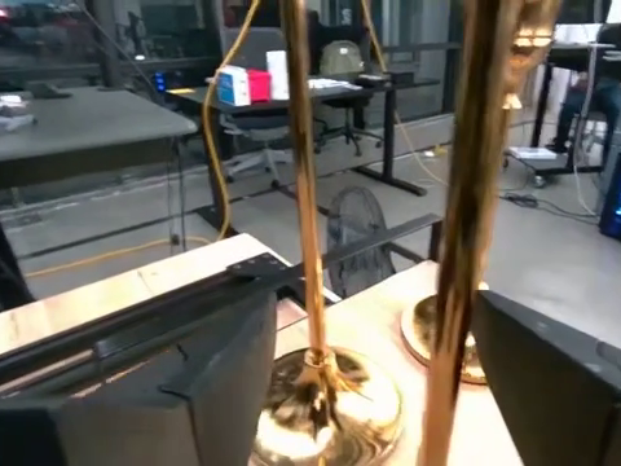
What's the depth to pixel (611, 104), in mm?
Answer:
Somewhere near 2768 mm.
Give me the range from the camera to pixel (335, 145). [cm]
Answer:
407.4 cm.
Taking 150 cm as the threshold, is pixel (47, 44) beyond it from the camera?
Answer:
yes
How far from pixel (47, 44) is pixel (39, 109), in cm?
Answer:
292.2 cm or so.
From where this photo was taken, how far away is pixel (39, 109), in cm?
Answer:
Approximately 84.1 cm.
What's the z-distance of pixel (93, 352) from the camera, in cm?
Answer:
Estimated at 40.8 cm.
